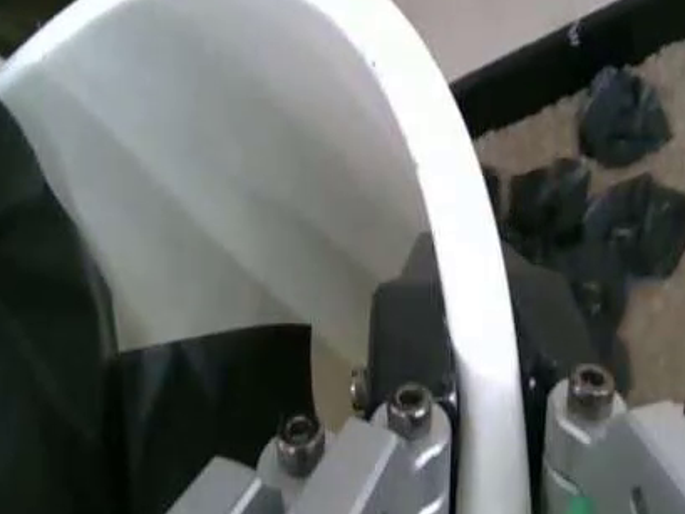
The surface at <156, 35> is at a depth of 184 millimeters.
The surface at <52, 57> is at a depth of 195 millimeters.
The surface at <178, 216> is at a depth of 226 millimeters.
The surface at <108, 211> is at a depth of 223 millimeters.
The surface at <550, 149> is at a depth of 430 millimeters.
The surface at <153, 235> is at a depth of 229 millimeters.
